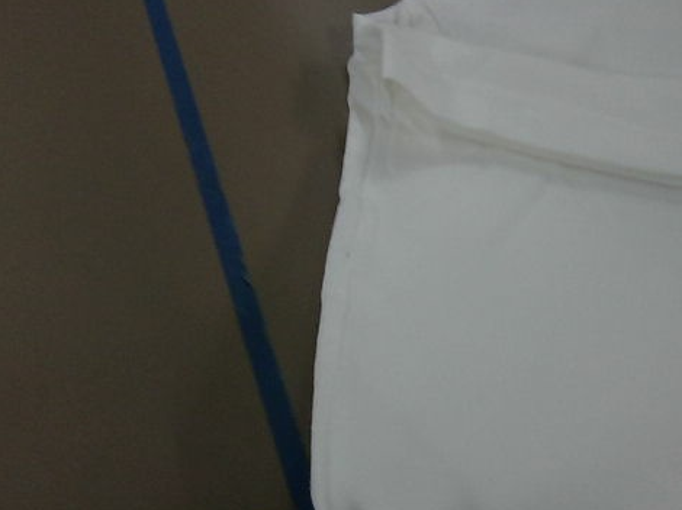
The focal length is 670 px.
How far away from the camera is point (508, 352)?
10.17 inches

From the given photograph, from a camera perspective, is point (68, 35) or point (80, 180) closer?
point (80, 180)

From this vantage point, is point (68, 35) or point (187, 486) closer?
point (187, 486)

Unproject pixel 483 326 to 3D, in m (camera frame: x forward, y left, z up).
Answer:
(0.263, -0.056, -0.028)

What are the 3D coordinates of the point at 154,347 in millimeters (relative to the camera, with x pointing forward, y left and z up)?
(272, 75, -37)

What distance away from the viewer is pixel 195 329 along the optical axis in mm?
275

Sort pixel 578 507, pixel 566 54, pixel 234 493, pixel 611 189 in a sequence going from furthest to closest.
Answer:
pixel 566 54 → pixel 611 189 → pixel 234 493 → pixel 578 507

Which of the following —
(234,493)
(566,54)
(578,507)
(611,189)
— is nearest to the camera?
(578,507)

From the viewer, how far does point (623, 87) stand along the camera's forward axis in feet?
0.998

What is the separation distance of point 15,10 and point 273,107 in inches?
5.69

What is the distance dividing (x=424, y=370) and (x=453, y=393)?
0.044 feet

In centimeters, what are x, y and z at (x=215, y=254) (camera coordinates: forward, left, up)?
(29.0, 5.4, 0.0)

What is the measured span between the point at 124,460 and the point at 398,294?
122 mm

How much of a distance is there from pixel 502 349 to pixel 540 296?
0.095 feet

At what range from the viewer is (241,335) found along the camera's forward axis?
275 mm

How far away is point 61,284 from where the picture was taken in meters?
0.282

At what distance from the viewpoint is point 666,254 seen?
0.275 meters

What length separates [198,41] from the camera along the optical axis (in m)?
0.346

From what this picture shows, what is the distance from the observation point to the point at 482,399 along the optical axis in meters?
0.248

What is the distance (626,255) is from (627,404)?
62mm

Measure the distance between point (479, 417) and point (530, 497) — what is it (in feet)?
0.103

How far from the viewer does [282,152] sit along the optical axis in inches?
12.34

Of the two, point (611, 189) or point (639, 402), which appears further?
point (611, 189)
